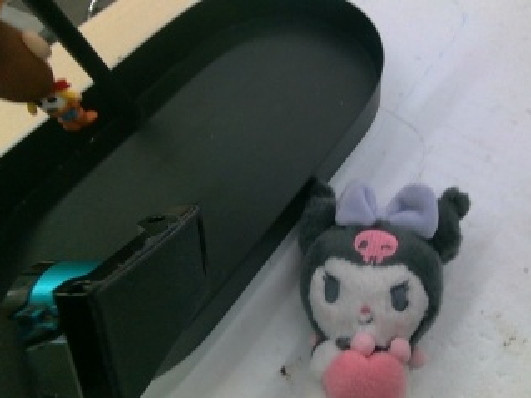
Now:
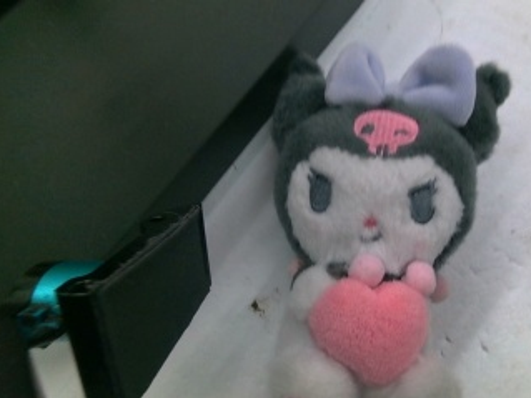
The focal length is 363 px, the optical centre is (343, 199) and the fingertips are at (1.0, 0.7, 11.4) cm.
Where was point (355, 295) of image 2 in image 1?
[354, 361]
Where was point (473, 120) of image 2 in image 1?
[440, 232]
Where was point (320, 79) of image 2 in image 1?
[332, 201]
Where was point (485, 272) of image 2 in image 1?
[461, 345]
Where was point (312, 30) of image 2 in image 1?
[327, 164]
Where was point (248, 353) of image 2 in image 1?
out of view
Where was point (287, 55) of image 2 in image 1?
[309, 183]
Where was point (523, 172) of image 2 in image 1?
[489, 263]
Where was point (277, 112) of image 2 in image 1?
[301, 225]
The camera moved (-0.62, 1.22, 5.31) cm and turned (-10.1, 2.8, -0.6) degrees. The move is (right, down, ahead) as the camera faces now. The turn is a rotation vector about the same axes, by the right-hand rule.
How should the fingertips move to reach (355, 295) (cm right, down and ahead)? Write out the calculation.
Match in image 1: (354, 361)
Lens distortion: small
Corrected for the turn = (354, 361) rotated by (10.1, -2.8, 0.6) degrees = (335, 289)
Shift in x = 335 - 355 = -20 px
Pixels from centre = 335 - 343 = -8 px
Depth = (focal length * move right - pixels from centre * move ahead) / shift = (363 * (-0.62) - (-8) * 5.31) / (-20) = (-225.06 - (-42.48)) / (-20) = -182.58 / (-20) = 9.1 cm
Right of the camera = (x - centre x) * depth / focal length = (355 - 343) * 9.1 / 363 = 0.3 cm
Down from the camera = (y - centre y) * depth / focal length = (295 - 199) * 9.1 / 363 = 2.4 cm
From the fingertips = (right, down, depth) - fingertips = (0.3, 2.4, 9.1) - (1.0, 0.7, 11.4) = (-0.7, 1.7, -2.3) cm
Is that point where the fingertips would close? maybe
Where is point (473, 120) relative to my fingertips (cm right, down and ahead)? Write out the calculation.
Match in image 1: (440, 232)
Lens distortion: small
Corrected for the turn = (440, 232) rotated by (10.1, -2.8, 0.6) degrees = (421, 169)
Shift in x = 421 - 473 = -52 px
Pixels from centre = 421 - 343 = 78 px
Depth = (focal length * move right - pixels from centre * move ahead) / shift = (363 * (-0.62) - 78 * 5.31) / (-52) = (-225.06 - 414.18) / (-52) = -639.24 / (-52) = 12.3 cm
Right of the camera = (x - centre x) * depth / focal length = (473 - 343) * 12.3 / 363 = 4.4 cm
Down from the camera = (y - centre y) * depth / focal length = (120 - 199) * 12.3 / 363 = -2.7 cm
From the fingertips = (right, down, depth) - fingertips = (4.4, -2.7, 12.3) - (1.0, 0.7, 11.4) = (3.4, -3.4, 0.9) cm
Is that point where the fingertips would close? no
